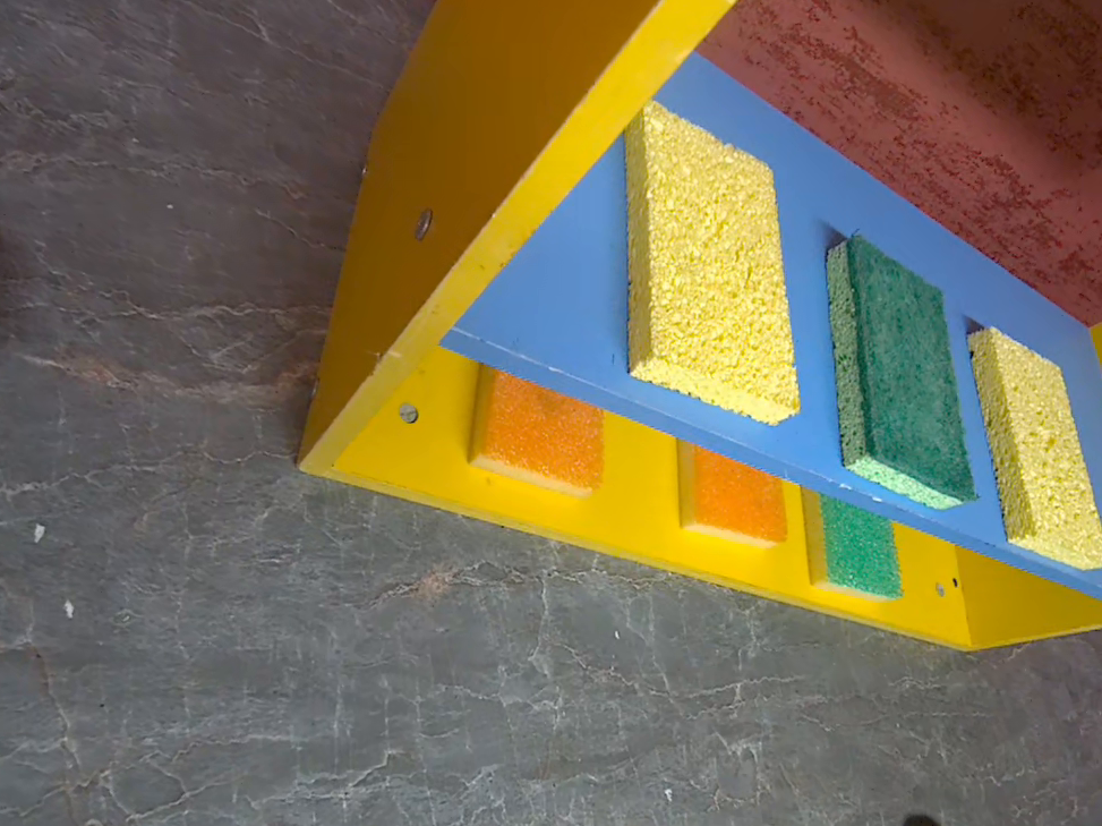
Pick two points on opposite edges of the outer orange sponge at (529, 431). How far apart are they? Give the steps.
Real span: about 7.1 cm
Edge pixels: (475, 415), (602, 453)
Span in pixels = sqrt((602 - 475)^2 + (453 - 415)^2) = 133 px
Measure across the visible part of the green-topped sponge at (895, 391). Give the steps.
Real span: about 12.0 cm
Edge pixels: (872, 244), (913, 498)
Span in pixels = sqrt((913 - 872)^2 + (498 - 244)^2) = 257 px
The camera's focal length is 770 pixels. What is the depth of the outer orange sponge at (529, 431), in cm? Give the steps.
Distance from the camera = focal length * real span / span in pixels = 770 * 7.1 / 133 = 41.1 cm
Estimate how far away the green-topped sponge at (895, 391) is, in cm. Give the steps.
Distance from the camera = focal length * real span / span in pixels = 770 * 12.0 / 257 = 36.0 cm
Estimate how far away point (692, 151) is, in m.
0.329
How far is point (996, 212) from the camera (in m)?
0.652
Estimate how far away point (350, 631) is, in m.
0.337
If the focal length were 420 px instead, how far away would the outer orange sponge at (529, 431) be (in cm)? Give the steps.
Distance from the camera = focal length * real span / span in pixels = 420 * 7.1 / 133 = 22.4 cm
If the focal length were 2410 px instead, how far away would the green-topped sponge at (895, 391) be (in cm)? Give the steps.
Distance from the camera = focal length * real span / span in pixels = 2410 * 12.0 / 257 = 112.5 cm
